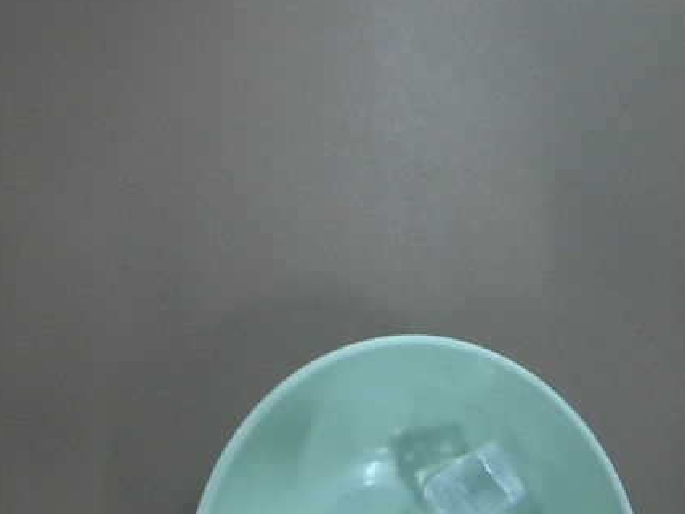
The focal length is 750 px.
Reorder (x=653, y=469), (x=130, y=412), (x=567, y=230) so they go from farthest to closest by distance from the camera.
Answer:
(x=567, y=230) > (x=653, y=469) > (x=130, y=412)

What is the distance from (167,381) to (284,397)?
67 millimetres

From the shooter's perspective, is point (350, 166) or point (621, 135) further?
point (621, 135)

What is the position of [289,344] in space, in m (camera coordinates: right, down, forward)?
(-0.019, 0.032, 0.278)

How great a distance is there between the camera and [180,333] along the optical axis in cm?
27.0

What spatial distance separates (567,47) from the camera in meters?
0.359

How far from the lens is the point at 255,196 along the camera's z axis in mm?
295

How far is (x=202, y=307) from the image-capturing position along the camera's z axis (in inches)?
10.84

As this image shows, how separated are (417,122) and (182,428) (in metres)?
0.160

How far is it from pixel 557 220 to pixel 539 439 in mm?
117

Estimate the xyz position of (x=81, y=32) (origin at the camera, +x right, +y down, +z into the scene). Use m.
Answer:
(-0.105, -0.090, 0.302)

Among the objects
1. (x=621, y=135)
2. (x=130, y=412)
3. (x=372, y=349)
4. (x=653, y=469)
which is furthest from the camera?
(x=621, y=135)

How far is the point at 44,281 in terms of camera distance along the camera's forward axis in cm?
26.6

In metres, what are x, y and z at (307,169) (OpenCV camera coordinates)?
(-0.014, -0.036, 0.304)

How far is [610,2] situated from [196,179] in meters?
0.235

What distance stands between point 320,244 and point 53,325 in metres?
0.100

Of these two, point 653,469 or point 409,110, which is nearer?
point 653,469

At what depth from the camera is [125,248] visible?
10.89 inches

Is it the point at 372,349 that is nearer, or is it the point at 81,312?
the point at 372,349

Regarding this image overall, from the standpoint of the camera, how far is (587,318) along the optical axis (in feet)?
1.019

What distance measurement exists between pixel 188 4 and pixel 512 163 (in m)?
0.156

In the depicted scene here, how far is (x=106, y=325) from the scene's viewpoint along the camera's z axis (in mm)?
266

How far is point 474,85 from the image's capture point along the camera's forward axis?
1.110 ft
